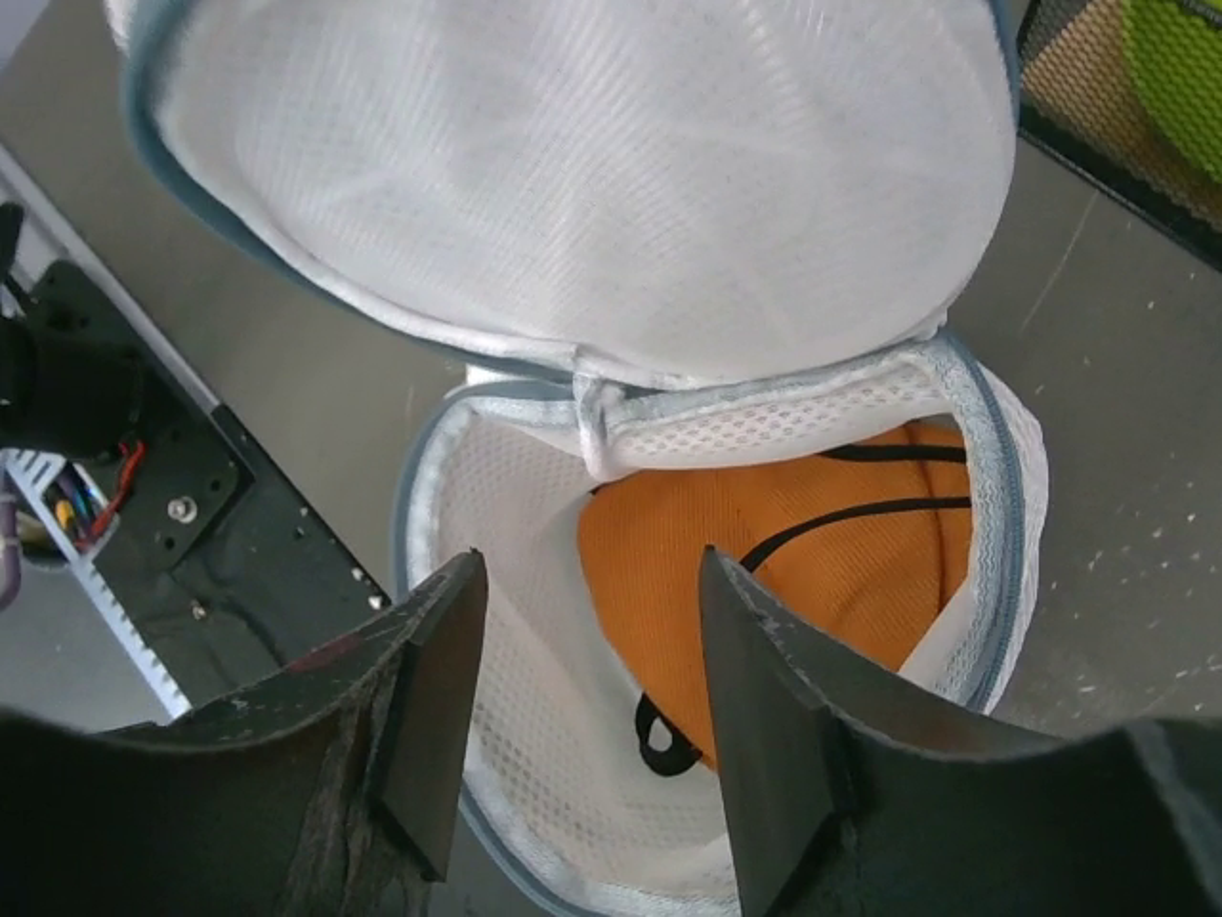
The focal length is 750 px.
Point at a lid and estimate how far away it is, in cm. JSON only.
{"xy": [638, 191], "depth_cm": 13.2}
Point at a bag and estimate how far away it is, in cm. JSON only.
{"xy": [701, 220], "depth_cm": 13.4}
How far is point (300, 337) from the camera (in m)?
0.39
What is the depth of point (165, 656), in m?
0.38
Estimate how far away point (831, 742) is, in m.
0.07
